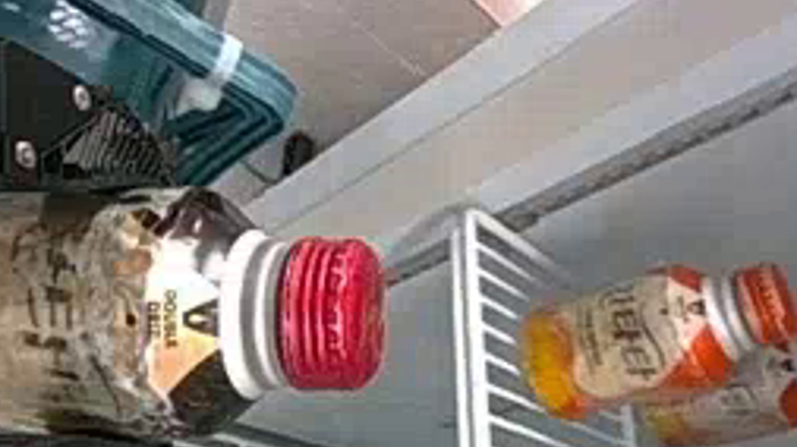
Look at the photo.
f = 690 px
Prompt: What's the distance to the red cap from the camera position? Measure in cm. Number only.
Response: 16

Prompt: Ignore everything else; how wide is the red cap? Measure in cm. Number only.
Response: 3

